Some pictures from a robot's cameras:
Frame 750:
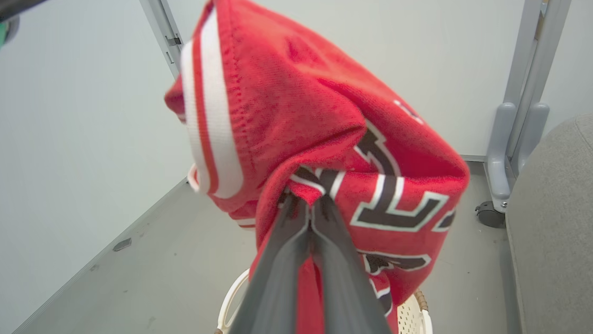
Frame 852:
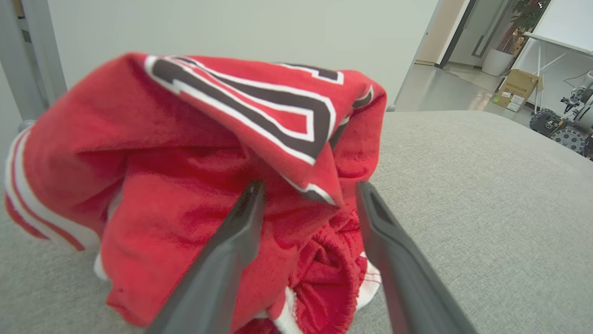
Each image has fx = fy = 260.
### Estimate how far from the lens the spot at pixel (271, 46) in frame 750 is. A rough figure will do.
Maybe 9 cm.

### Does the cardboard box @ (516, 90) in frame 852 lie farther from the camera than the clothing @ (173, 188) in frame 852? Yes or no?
Yes.

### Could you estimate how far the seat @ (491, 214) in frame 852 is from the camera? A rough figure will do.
About 29 cm.

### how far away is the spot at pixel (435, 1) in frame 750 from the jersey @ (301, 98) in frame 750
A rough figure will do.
About 66 cm.

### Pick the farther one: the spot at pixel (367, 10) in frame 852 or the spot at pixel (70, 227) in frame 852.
Probably the spot at pixel (367, 10) in frame 852.

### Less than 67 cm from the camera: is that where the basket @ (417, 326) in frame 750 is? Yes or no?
Yes.

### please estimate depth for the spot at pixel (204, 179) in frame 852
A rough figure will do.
10 cm, roughly.

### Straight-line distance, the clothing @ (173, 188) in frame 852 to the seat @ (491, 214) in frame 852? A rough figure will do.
It's about 34 cm.

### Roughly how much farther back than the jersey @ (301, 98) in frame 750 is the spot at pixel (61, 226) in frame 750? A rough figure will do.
Approximately 53 cm.

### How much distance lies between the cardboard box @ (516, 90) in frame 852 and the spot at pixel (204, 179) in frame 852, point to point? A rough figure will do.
That's roughly 322 cm.

